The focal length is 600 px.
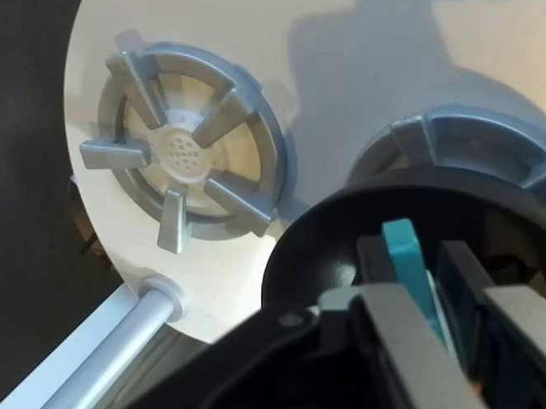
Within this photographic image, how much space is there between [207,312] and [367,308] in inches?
13.87

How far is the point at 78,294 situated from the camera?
2337 mm

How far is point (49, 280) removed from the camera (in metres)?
2.367

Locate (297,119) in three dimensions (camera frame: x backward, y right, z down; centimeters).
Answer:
(-34.6, 1.4, -4.9)

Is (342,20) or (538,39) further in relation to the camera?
(342,20)

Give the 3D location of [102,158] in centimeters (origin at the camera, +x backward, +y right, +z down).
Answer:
(-39.2, -10.9, -3.0)

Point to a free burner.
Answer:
[180, 152]

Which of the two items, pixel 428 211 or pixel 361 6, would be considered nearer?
pixel 428 211

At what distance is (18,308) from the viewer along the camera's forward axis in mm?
2558

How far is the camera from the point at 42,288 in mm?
2412

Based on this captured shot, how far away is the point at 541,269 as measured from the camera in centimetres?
24.0

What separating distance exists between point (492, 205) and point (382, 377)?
149mm

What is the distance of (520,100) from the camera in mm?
288

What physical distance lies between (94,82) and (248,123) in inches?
4.63

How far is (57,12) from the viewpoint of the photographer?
1.739 m

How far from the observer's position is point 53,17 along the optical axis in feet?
5.751

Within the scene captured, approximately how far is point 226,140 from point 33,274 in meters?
2.251
